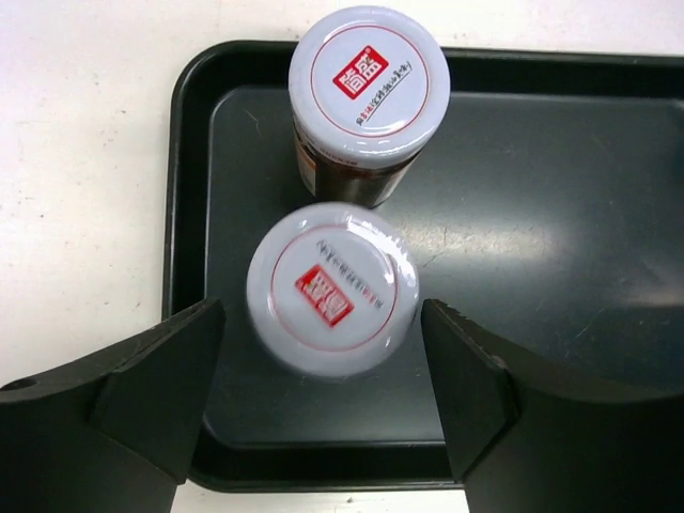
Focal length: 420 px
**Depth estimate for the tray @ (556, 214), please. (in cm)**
25.2 centimetres

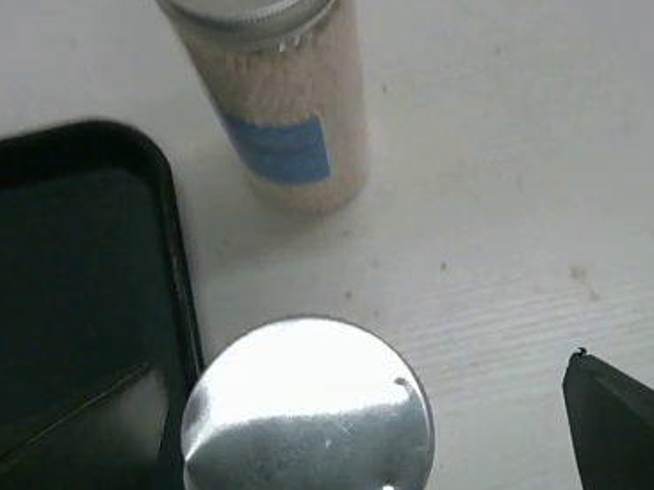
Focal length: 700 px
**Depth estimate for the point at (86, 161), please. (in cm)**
34.7 centimetres

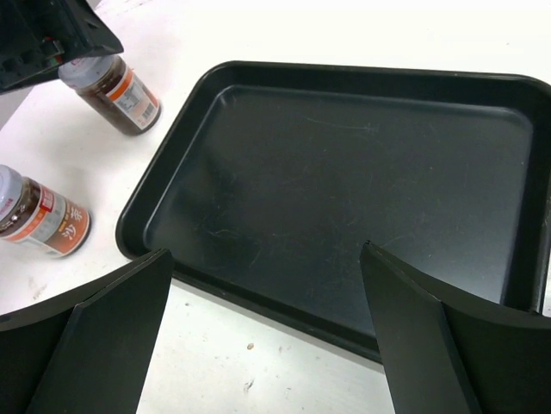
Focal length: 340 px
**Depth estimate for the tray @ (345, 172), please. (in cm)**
30.1 centimetres

